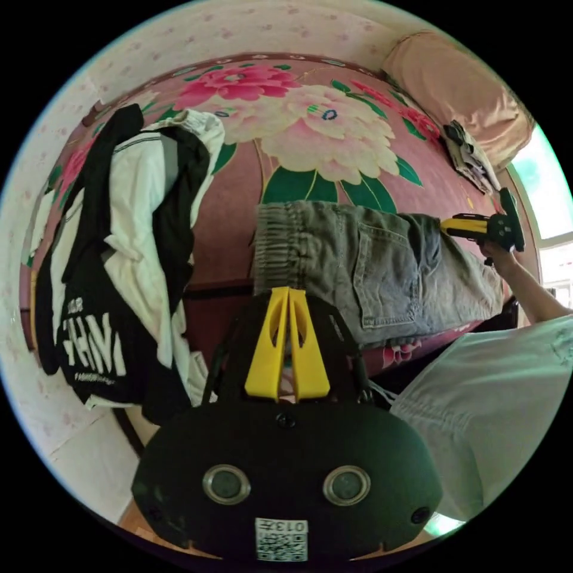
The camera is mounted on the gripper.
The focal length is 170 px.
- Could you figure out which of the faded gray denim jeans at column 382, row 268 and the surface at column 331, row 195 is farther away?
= surface at column 331, row 195
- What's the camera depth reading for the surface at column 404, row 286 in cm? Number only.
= 26.3
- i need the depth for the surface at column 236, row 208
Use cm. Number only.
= 26.5
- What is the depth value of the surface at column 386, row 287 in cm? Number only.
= 24.7
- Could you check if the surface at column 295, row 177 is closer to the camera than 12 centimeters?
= No
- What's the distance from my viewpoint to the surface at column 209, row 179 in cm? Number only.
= 25.9
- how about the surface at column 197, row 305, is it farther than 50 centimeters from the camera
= No
